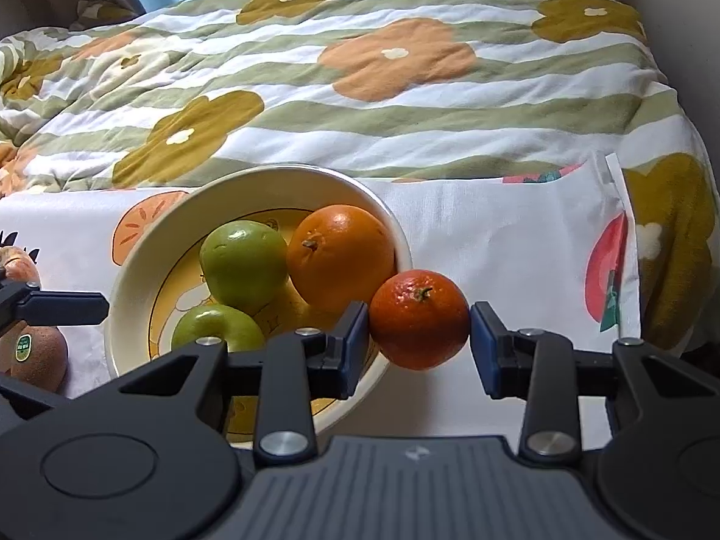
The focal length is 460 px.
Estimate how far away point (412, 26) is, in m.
0.86
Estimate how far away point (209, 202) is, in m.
0.31
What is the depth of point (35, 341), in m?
0.22
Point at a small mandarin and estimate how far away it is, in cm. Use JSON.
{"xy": [420, 321], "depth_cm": 13.2}
